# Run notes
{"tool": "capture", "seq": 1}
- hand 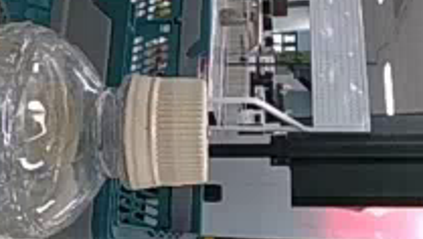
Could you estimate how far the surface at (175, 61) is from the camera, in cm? Roughly 61 centimetres from the viewpoint.
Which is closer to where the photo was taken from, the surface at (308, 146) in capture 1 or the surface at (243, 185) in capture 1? the surface at (308, 146) in capture 1
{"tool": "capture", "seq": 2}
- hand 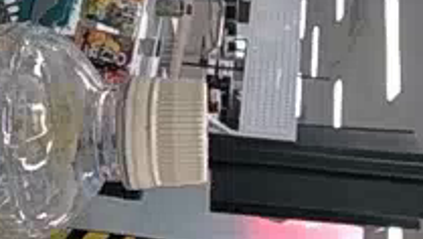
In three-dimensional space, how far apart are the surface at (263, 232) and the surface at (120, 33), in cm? It comes to 115 centimetres.
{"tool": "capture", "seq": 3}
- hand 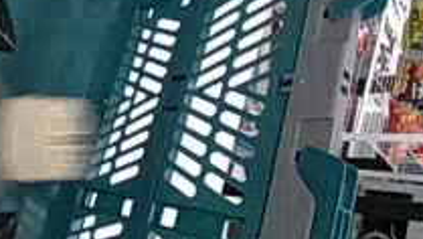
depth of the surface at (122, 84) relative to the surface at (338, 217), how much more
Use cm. That's about 17 centimetres.
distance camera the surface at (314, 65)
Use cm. I'd say 25 centimetres.
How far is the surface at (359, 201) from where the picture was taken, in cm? About 130 centimetres from the camera.
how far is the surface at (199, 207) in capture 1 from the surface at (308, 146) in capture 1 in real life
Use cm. About 105 centimetres.
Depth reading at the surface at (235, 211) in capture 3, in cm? The camera is 25 centimetres from the surface at (235, 211) in capture 3.
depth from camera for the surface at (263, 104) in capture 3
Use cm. That's 26 centimetres.
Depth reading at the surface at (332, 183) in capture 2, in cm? Depth: 147 centimetres.
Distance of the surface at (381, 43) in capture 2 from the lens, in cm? Maybe 508 centimetres.
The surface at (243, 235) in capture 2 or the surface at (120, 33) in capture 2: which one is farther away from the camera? The surface at (243, 235) in capture 2 lies farther out.
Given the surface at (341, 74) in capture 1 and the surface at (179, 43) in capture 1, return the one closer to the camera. The surface at (179, 43) in capture 1 is nearer.
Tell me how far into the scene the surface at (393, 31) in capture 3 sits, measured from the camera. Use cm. Depth: 133 centimetres.
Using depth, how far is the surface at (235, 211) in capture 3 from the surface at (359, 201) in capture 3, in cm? Somewhere around 115 centimetres.
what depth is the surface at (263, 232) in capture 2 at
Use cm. It's roughly 213 centimetres from the lens.
